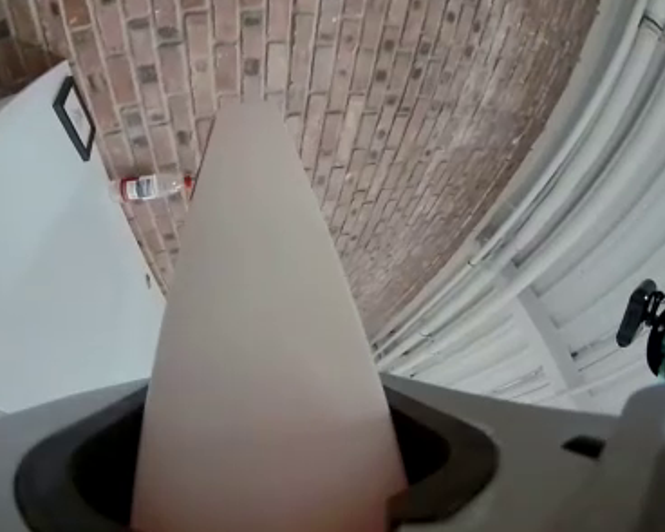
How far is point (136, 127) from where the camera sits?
19.10 inches

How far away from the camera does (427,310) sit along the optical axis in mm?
2250

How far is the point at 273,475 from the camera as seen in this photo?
0.215ft

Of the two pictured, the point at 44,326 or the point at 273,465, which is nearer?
the point at 273,465

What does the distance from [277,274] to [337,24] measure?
68.2cm

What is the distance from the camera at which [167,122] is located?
0.515 m

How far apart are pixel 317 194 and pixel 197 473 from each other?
92.9 cm

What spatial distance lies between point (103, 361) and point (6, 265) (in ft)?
1.092

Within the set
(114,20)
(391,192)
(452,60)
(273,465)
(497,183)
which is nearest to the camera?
(273,465)

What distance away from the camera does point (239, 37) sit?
0.442 meters

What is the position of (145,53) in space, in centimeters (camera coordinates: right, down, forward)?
(-35.7, -44.4, 37.3)

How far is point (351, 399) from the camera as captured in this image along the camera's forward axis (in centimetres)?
8.6

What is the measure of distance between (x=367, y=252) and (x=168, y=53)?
1190 mm

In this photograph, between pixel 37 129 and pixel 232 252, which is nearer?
pixel 232 252

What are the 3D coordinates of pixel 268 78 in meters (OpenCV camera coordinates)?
(-0.131, -0.444, 0.548)

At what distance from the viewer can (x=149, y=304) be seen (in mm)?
813

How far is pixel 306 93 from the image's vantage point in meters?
0.619

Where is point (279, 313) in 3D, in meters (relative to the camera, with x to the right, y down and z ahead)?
(-0.019, 0.018, 0.100)

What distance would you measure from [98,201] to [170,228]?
316 millimetres

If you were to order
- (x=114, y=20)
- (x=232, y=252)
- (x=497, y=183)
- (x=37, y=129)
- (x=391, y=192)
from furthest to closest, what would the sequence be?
1. (x=497, y=183)
2. (x=391, y=192)
3. (x=114, y=20)
4. (x=37, y=129)
5. (x=232, y=252)

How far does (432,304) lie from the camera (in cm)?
218.1

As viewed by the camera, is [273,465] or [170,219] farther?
[170,219]

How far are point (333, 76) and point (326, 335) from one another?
0.716 meters
